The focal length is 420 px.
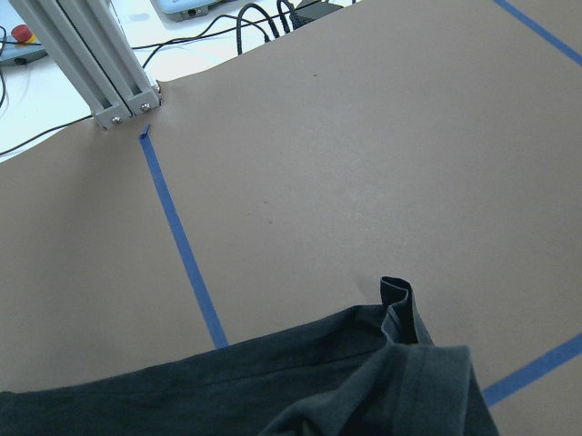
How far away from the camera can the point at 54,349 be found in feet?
1.072

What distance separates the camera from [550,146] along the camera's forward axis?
0.348 m

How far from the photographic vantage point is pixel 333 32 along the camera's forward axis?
464mm

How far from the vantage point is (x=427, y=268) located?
0.311 meters

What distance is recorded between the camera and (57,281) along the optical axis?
35.8 cm

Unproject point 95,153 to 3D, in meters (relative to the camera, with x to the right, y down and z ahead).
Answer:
(-0.198, -0.063, 0.425)

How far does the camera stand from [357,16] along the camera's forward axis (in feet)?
1.544

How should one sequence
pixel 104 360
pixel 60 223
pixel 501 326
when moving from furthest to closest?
pixel 60 223 → pixel 104 360 → pixel 501 326

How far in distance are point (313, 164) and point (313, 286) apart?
116 millimetres

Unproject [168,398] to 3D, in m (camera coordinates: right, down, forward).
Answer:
(-0.085, 0.125, 0.288)

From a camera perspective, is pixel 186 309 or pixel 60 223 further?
pixel 60 223

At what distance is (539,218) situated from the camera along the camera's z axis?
317 mm

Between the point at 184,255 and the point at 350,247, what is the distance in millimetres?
138

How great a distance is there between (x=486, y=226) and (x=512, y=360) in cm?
9.9

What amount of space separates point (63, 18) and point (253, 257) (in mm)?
247

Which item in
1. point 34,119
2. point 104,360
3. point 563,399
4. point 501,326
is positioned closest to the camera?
point 563,399

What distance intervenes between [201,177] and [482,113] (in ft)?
0.856

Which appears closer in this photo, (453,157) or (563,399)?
(563,399)

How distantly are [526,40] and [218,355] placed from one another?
40.8 centimetres

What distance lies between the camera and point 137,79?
16.10 inches

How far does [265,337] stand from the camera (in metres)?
0.300

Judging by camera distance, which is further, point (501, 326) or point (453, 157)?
point (453, 157)

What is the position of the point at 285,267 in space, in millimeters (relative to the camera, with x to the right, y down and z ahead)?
(-5, 40, 331)
